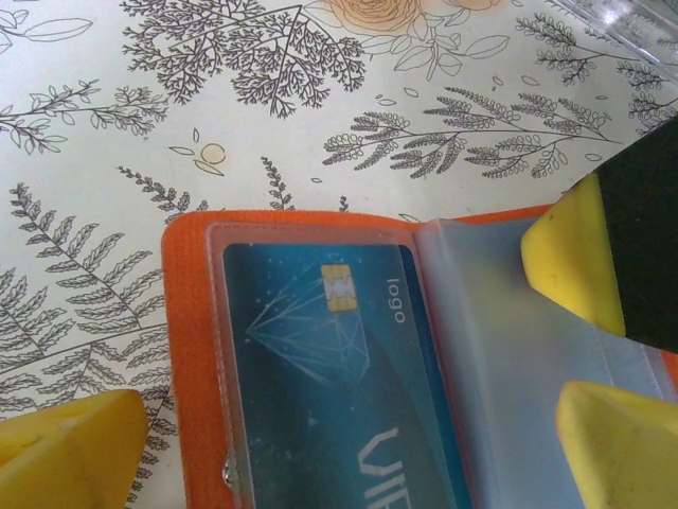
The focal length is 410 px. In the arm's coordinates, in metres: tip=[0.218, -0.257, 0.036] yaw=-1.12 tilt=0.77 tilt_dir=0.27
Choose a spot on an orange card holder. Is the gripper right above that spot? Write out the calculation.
Orange card holder: at (189, 319)
Spot straight below the gripper: (350, 406)
Gap right in the image ≈ -0.034 m
Gap up in the image ≈ 0.017 m
Image right, in the arm's axes = (cos(yaw), sin(yaw)) = (cos(-1.12), sin(-1.12)) = (0.436, -0.900)
Image up, in the arm's axes = (-sin(yaw), cos(yaw)) = (0.900, 0.436)
Move = gap right · image right + gap up · image up = -0.034 · (0.436, -0.900) + 0.017 · (0.900, 0.436) = (0.000, 0.038) m
Target = tip + move = (0.218, -0.257) + (0.000, 0.038) = (0.218, -0.219) m
Length of the move = √(0.000² + 0.038²) = 0.038 m
Lined up (within 0.02 m)? 0.038 ≥ 0.02, so no
